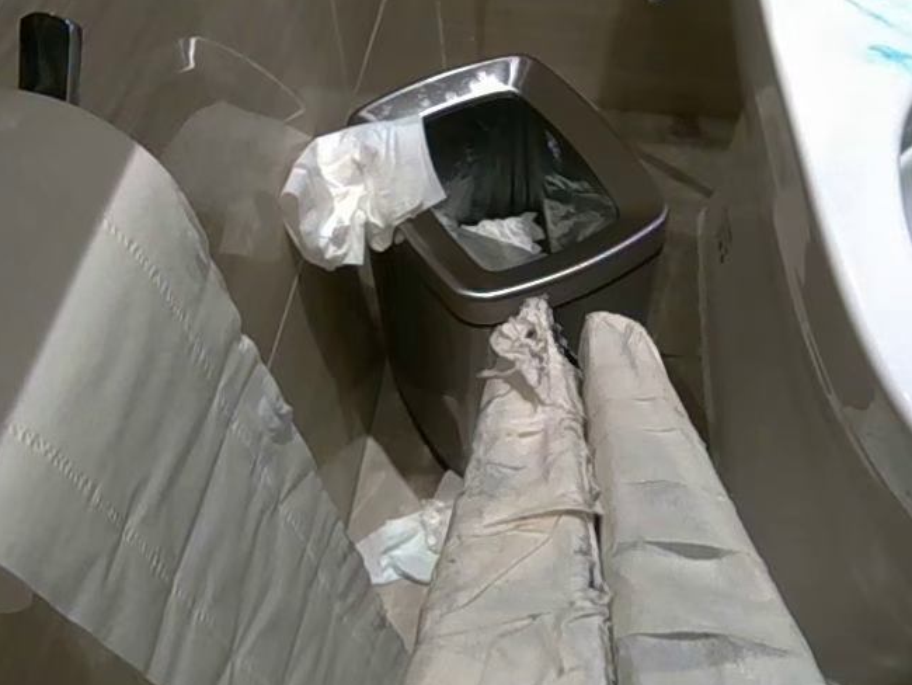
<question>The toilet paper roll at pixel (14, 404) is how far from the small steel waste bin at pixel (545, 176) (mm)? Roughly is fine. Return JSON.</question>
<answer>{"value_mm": 622}</answer>
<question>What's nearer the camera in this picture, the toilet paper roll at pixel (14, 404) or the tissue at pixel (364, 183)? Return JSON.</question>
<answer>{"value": "toilet paper roll"}</answer>
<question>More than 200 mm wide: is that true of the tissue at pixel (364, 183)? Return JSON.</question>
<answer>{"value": false}</answer>
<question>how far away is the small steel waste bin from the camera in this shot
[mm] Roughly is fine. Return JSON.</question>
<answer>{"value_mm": 768}</answer>
